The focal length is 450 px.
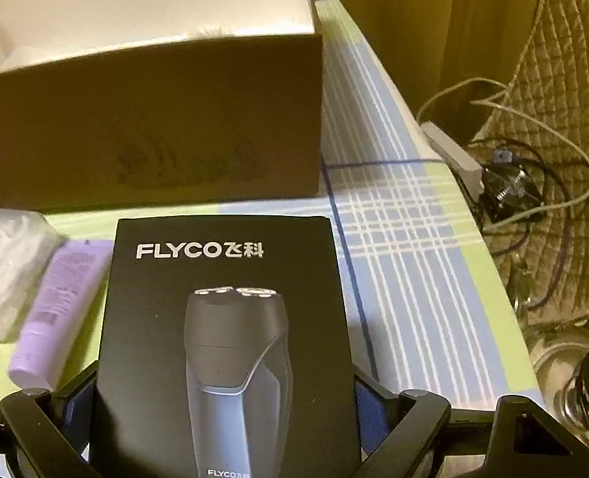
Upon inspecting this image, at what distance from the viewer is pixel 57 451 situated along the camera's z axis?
0.064 m

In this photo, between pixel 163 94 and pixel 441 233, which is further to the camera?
pixel 441 233

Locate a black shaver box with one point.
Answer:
[226, 346]

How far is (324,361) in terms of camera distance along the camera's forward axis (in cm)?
12.0

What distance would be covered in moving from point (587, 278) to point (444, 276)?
1.659ft

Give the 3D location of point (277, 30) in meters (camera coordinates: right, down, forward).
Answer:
(-0.012, -0.218, 0.442)

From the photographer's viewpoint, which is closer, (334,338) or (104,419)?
(104,419)

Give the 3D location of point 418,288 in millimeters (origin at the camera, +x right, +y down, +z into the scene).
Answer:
(72, 28, 257)

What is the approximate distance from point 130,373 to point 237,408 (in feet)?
0.100

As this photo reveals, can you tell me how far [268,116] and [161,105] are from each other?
5.9cm

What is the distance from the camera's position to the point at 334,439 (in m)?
0.108

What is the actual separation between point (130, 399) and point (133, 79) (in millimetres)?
172

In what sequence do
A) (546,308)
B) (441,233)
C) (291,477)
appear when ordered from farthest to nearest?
(546,308) > (441,233) > (291,477)

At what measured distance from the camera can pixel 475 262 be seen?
0.878ft

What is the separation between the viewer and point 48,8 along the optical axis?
0.388m

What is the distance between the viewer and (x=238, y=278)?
13.2 centimetres

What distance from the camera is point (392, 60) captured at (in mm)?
762

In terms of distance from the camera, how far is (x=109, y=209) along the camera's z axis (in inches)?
11.75
